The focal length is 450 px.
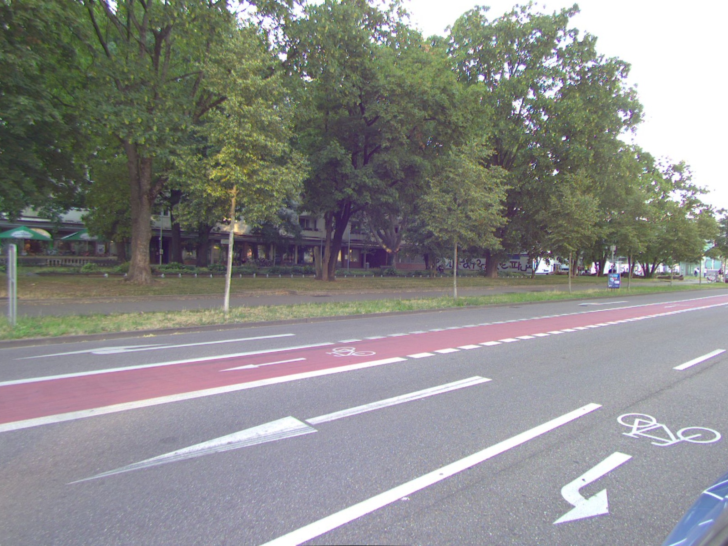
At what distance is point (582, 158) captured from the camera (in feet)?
85.9

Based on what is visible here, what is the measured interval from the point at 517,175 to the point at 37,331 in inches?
953

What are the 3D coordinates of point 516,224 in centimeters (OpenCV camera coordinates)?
(947, -287, 2829)

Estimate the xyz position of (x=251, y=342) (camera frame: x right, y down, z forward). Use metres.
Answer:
(-2.21, 1.31, 8.85)

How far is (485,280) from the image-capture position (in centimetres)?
2930

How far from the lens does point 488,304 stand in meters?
17.9

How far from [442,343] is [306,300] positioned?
797 centimetres

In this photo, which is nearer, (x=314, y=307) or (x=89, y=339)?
(x=89, y=339)

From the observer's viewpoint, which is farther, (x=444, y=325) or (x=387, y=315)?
(x=387, y=315)

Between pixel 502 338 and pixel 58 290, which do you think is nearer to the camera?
pixel 502 338

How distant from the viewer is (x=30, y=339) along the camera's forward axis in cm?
832

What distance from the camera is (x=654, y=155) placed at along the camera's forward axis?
173 ft

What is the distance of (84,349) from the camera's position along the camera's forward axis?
313 inches

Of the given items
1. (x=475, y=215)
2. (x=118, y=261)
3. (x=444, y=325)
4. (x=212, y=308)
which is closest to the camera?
(x=444, y=325)

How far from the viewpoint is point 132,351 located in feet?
25.3

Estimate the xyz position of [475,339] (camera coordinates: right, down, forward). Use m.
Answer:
(2.32, 1.34, 9.49)

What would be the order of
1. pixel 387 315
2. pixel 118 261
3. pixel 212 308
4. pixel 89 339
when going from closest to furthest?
pixel 89 339 < pixel 212 308 < pixel 387 315 < pixel 118 261

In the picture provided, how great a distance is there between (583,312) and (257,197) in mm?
11556

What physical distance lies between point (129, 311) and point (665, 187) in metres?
64.1

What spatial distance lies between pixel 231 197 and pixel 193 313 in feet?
10.6

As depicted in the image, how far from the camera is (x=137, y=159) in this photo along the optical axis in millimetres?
17851

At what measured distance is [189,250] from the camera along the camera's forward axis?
54391 mm

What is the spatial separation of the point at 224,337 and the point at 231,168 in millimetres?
4431
